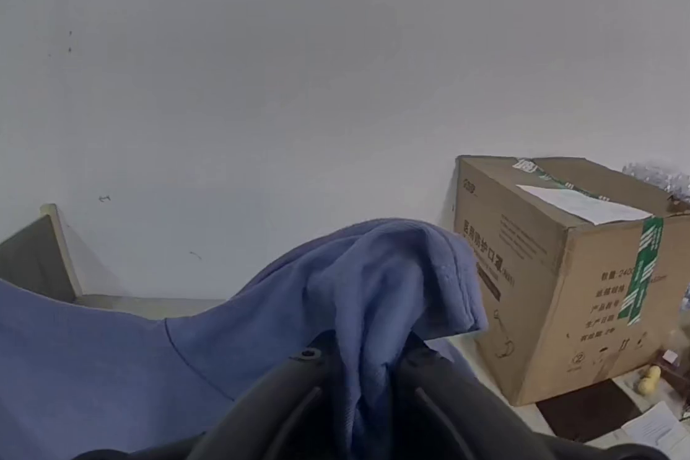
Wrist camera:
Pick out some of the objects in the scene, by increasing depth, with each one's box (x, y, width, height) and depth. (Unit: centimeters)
- white paper sheet: [519, 185, 131, 39]; 64.5 cm
- brown mat: [537, 380, 102, 63]; 65.1 cm

